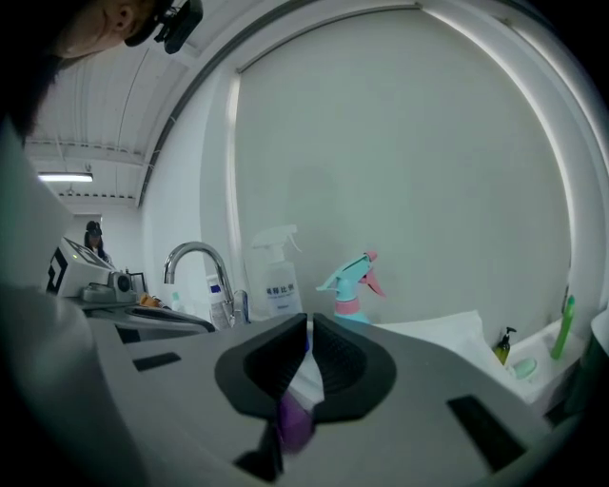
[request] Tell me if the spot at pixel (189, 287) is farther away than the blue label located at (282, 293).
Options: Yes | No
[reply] Yes
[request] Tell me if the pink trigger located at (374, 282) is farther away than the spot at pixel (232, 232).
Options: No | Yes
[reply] No
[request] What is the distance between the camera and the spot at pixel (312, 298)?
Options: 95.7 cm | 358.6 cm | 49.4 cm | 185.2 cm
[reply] 49.4 cm
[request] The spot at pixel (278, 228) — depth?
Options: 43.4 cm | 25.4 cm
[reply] 25.4 cm
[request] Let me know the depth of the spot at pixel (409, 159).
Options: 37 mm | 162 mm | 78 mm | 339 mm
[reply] 339 mm
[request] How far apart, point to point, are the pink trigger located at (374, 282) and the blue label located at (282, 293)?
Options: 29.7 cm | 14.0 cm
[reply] 14.0 cm
